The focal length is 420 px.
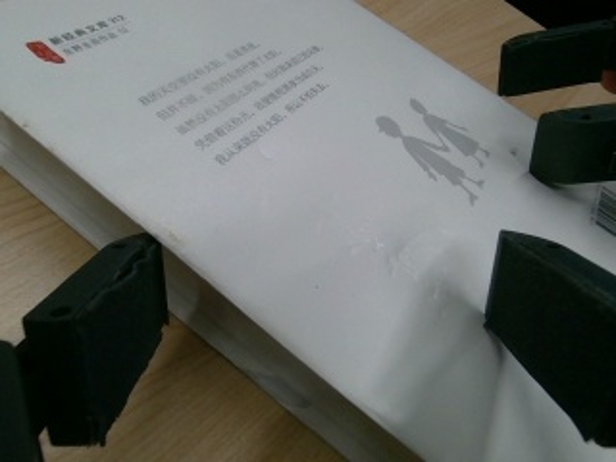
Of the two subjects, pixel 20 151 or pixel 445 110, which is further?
pixel 445 110

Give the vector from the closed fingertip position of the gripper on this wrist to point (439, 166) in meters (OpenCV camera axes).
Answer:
(0.035, -0.027, 0.011)

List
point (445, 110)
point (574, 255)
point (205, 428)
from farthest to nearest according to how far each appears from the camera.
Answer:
point (445, 110)
point (205, 428)
point (574, 255)

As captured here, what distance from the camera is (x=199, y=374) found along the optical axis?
4.25 inches

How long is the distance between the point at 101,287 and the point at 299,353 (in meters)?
0.04

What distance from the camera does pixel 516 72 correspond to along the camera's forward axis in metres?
0.19

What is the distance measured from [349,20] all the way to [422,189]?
0.09 metres

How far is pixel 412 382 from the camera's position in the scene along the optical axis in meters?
0.08

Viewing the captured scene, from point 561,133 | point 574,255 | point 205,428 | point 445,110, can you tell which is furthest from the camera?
point 445,110

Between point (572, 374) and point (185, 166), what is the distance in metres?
0.08

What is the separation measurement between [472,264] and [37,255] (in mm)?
115

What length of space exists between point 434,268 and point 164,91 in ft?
0.26

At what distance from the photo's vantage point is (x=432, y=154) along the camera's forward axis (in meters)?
0.13

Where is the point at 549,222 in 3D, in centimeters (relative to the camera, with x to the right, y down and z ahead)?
(7.1, -0.3, 12.6)

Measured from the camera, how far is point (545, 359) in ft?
0.25

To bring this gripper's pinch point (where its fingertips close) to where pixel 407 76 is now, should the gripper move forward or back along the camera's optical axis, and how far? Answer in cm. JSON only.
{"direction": "forward", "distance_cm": 4.0}

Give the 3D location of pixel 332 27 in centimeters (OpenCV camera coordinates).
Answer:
(0.9, -7.6, 15.7)

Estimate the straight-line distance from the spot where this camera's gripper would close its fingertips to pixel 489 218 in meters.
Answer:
0.05

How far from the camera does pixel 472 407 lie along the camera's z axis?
0.08 m

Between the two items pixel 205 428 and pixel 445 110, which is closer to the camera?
pixel 205 428

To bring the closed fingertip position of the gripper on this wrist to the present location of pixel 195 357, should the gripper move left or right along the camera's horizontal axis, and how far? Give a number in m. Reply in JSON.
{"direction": "left", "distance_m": 0.034}

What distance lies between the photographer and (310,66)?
0.437ft

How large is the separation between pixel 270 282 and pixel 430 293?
0.122ft

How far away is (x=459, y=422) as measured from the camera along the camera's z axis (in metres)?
0.08

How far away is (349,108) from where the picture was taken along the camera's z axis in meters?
0.13

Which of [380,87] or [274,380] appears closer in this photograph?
[274,380]

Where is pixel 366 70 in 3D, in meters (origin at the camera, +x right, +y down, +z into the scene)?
(0.020, -0.055, 0.145)
